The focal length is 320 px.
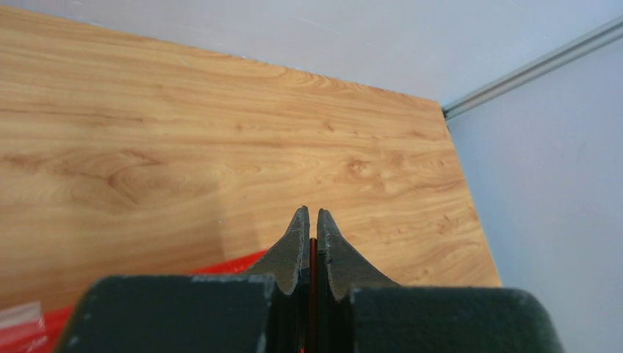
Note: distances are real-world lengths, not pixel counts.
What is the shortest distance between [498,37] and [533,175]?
33.3 cm

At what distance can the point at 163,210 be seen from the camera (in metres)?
0.29

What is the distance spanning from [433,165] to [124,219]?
54.9 centimetres

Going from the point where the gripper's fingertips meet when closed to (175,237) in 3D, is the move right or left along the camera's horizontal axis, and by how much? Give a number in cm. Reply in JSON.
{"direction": "left", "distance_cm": 12.7}

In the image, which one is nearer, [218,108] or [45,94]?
[45,94]

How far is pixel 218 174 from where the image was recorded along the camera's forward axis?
0.33 m

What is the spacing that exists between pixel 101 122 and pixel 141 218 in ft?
0.30

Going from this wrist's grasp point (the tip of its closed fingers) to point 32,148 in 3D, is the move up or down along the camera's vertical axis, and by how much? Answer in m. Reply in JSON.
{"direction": "up", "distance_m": 0.041}

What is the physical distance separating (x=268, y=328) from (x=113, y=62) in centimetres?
34.9

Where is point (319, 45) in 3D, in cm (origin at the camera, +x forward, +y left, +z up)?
(42.3, -0.3, 17.8)

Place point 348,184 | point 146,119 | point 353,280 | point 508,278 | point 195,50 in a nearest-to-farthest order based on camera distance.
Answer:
point 353,280, point 146,119, point 195,50, point 348,184, point 508,278

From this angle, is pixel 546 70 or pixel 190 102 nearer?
pixel 190 102

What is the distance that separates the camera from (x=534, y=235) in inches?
27.50

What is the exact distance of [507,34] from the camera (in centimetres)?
52.2

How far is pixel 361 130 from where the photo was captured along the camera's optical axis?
0.52 metres

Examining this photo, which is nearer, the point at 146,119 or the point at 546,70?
the point at 146,119

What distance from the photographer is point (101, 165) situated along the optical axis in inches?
10.44

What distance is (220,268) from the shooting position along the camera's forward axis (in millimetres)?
262

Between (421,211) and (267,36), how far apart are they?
37.9 centimetres

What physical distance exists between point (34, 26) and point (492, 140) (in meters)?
0.81

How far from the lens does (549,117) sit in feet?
2.18

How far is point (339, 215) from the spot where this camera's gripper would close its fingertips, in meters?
0.28

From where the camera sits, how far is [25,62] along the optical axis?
253 mm

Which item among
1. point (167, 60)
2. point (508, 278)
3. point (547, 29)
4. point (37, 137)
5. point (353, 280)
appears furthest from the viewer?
point (508, 278)

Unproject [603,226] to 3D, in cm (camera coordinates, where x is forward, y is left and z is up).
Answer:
(61.3, -55.9, -9.1)

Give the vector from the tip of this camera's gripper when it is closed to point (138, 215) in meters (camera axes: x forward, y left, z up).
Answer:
(0.122, 0.153, -0.013)

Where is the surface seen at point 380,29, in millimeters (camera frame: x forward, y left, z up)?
(421, -84, 200)
